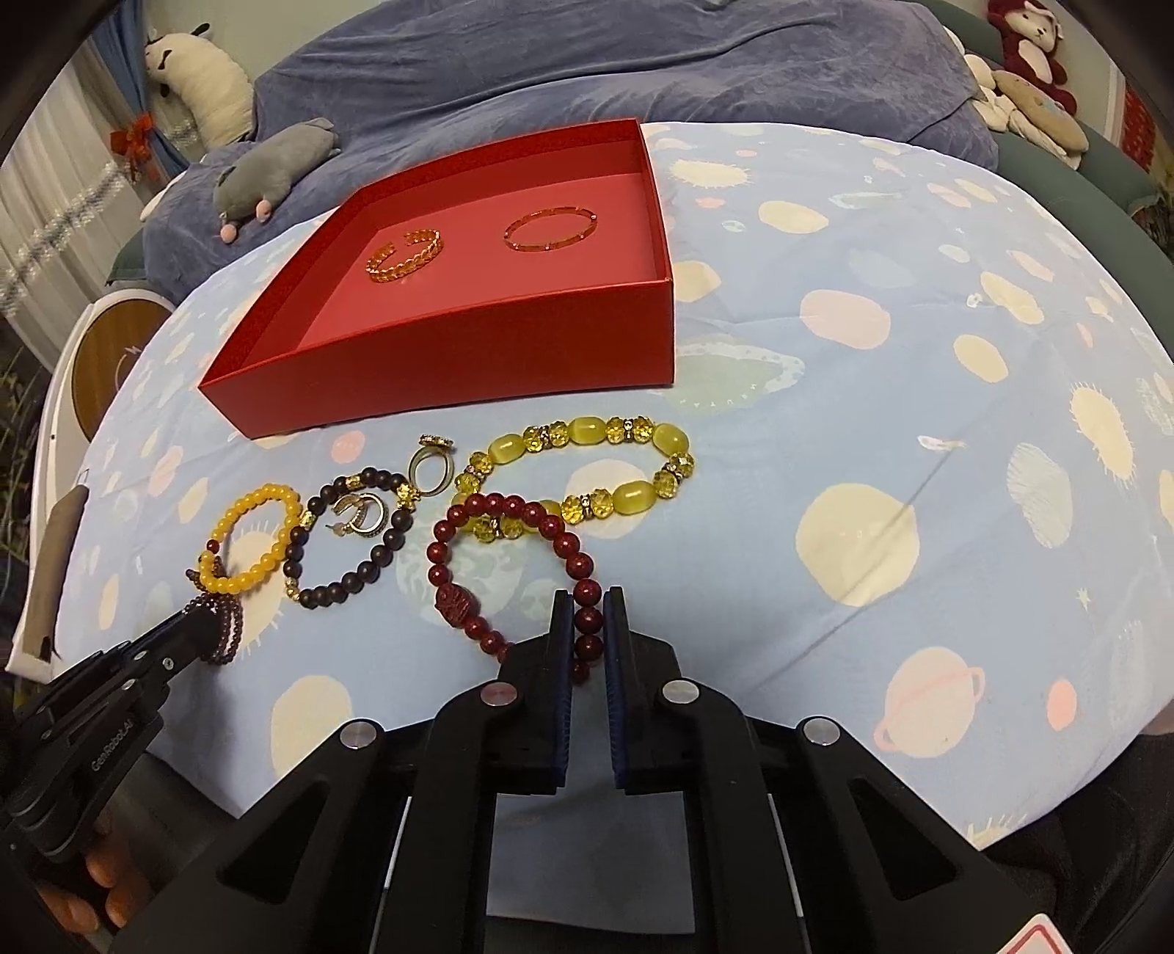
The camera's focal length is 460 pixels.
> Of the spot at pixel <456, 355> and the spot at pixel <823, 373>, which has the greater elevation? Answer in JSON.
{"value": "spot at pixel <456, 355>"}
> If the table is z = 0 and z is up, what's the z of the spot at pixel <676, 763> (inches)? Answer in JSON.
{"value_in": 2.1}
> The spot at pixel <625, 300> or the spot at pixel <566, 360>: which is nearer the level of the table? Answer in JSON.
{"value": "spot at pixel <566, 360>"}
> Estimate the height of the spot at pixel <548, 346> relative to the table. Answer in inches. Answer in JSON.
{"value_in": 1.1}
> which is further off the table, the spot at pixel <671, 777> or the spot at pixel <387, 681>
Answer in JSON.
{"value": "spot at pixel <671, 777>"}
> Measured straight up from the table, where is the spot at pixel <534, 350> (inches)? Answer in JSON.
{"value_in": 1.0}
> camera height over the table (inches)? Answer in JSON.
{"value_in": 5.3}
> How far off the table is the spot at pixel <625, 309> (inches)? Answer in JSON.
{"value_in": 1.6}
